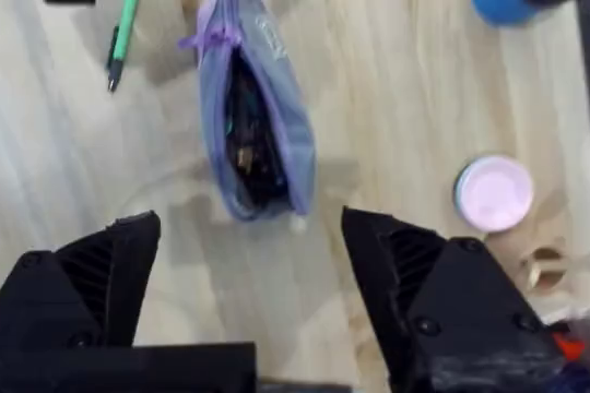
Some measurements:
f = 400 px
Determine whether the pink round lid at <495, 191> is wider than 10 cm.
no
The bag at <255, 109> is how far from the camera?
The bag at <255, 109> sits about 37.9 cm away.
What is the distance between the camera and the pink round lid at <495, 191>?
About 43.1 cm.
